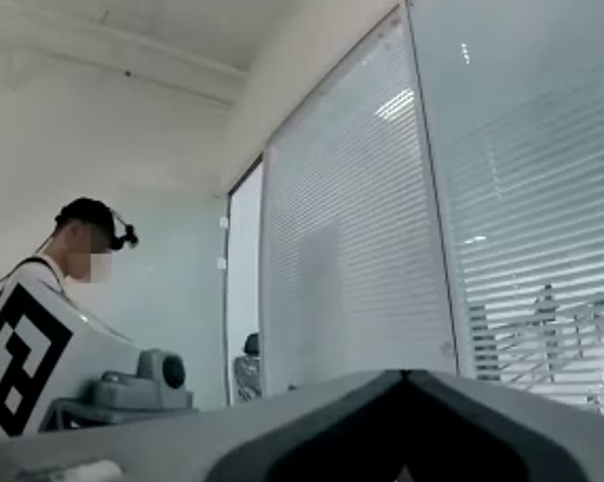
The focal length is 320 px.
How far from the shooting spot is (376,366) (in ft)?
2.981

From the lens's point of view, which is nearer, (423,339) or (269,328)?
(423,339)

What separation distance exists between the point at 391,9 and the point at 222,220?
215.1 cm

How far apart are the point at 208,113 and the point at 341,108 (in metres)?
2.145

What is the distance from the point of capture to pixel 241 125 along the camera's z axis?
2.591 metres

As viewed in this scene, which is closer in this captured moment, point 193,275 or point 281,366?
point 281,366

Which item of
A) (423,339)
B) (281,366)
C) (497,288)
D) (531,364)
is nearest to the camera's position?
(531,364)

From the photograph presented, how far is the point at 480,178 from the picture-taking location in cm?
63.2

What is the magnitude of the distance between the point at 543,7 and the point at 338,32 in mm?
1070

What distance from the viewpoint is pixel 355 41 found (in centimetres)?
120.8

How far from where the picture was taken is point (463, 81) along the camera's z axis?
27.02 inches

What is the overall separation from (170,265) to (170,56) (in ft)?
5.866

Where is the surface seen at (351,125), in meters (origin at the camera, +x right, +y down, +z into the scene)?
(0.172, -0.433, 1.149)

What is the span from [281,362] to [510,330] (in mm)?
1137

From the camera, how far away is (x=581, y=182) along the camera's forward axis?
1.379ft

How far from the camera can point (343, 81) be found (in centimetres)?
124.4

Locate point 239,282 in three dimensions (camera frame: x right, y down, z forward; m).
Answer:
(-0.453, 0.297, 2.401)

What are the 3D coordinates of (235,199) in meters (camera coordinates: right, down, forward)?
(-0.542, -0.325, 2.654)

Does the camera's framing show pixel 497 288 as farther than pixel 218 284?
No

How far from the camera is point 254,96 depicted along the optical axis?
8.002ft

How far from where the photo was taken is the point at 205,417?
82 mm

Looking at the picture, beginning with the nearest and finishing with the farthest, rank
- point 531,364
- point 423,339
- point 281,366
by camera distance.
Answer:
1. point 531,364
2. point 423,339
3. point 281,366

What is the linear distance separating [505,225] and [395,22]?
88.7 centimetres
